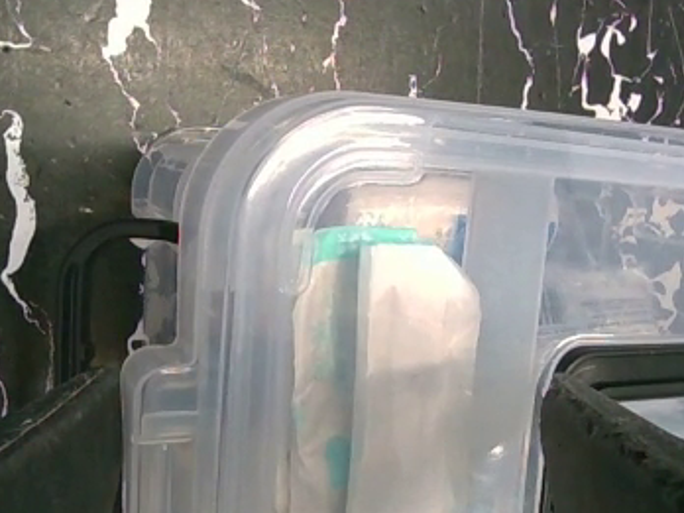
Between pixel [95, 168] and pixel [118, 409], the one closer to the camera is pixel [118, 409].
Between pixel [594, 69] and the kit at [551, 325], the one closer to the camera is the kit at [551, 325].
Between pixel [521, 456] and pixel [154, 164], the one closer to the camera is pixel [521, 456].
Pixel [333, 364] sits 0.150m from the camera.
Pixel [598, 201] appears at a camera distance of 0.155m.
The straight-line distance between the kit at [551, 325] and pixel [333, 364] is 0.046m.
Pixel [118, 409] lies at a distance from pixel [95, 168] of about 0.117m.
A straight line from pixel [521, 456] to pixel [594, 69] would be 0.193m long.
